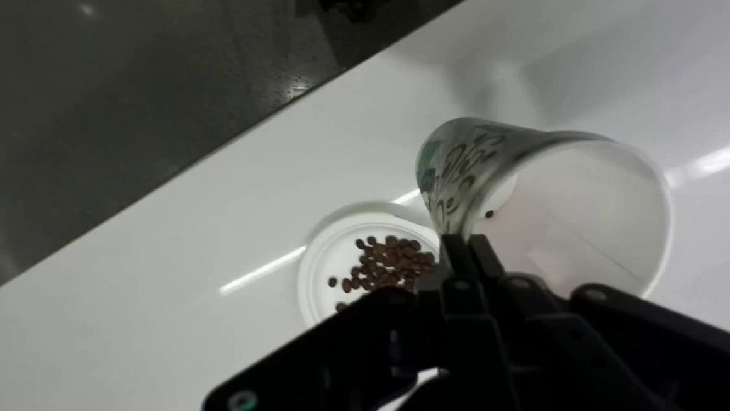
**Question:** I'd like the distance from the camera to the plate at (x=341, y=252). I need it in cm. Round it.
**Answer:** 39 cm.

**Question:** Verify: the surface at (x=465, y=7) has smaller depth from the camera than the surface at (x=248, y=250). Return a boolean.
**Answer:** True

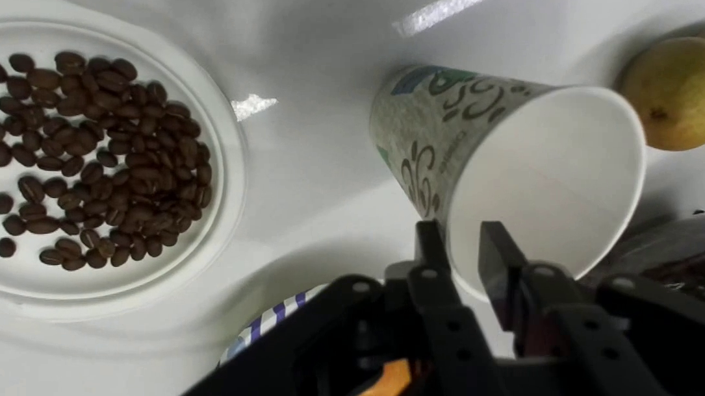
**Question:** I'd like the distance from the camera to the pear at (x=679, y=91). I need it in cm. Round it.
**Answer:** 25 cm.

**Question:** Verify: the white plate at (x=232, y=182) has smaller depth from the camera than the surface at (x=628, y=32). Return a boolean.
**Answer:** True

